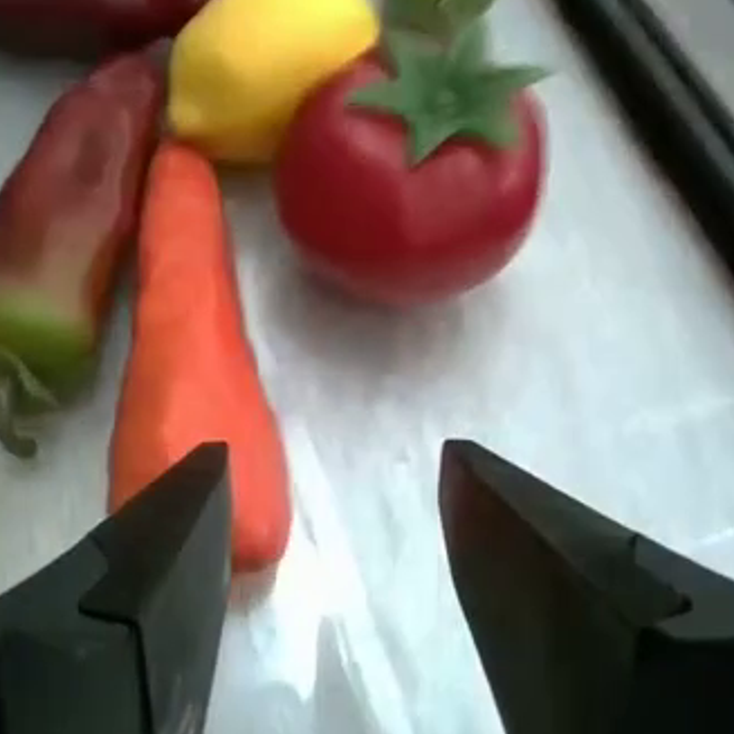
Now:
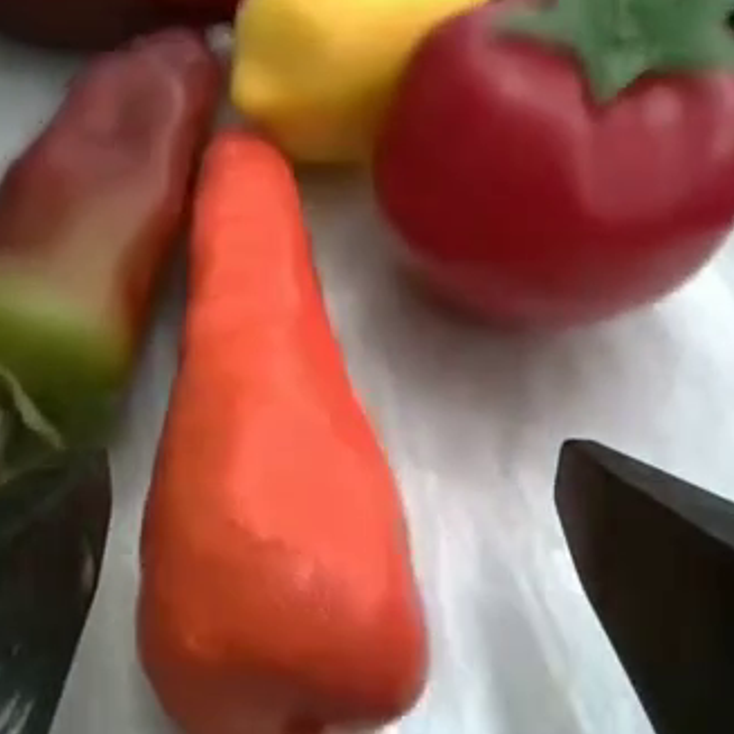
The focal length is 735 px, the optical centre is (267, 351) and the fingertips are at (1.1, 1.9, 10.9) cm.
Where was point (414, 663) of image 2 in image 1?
[279, 541]
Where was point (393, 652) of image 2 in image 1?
[260, 538]
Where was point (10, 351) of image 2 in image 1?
[12, 339]
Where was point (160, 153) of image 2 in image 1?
[114, 178]
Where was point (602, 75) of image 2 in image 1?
[420, 139]
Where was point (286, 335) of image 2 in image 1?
[207, 326]
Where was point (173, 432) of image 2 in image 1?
[128, 397]
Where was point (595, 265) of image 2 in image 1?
[422, 270]
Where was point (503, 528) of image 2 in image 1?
[363, 452]
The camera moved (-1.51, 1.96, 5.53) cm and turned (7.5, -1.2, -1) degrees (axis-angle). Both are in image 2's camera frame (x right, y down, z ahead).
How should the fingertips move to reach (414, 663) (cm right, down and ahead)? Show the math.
In image 1: (279, 541)
Lens distortion: small
Without the rotation = (279, 541) rotated by (-7.5, 1.2, 1) degrees = (291, 648)
Disparity in x = 291 - 414 = -123 px
Pixels from centre = 291 - 267 = 24 px
Depth = (focal length · move right - pixels from centre · move ahead) / disparity = (735 · (-1.51) - 24 · 5.53) / (-123) = (-1109.85 - 132.72) / (-123) = -1242.57 / (-123) = 10.1 cm
Right of the camera = (x - centre x) · depth / focal length = (414 - 267) · 10.1 / 735 = 2.0 cm
Down from the camera = (y - centre y) · depth / focal length = (663 - 351) · 10.1 / 735 = 4.3 cm
From the fingertips = (right, down, depth) - fingertips = (2.0, 4.3, 10.1) - (1.1, 1.9, 10.9) = (0.9, 2.4, -0.8) cm
If I closed now, would that point be between the fingertips? no
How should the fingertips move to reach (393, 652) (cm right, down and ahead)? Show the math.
In image 1: (260, 538)
Lens distortion: small
Without the rotation = (260, 538) rotated by (-7.5, 1.2, 1) degrees = (271, 645)
Disparity in x = 271 - 393 = -122 px
Pixels from centre = 271 - 267 = 4 px
Depth = (focal length · move right - pixels from centre · move ahead) / disparity = (735 · (-1.51) - 4 · 5.53) / (-122) = (-1109.85 - 22.12) / (-122) = -1131.97 / (-122) = 9.3 cm
Right of the camera = (x - centre x) · depth / focal length = (393 - 267) · 9.3 / 735 = 1.6 cm
Down from the camera = (y - centre y) · depth / focal length = (652 - 351) · 9.3 / 735 = 3.8 cm
From the fingertips = (right, down, depth) - fingertips = (1.6, 3.8, 9.3) - (1.1, 1.9, 10.9) = (0.5, 1.9, -1.6) cm
If I closed now, would that point be between the fingertips? maybe
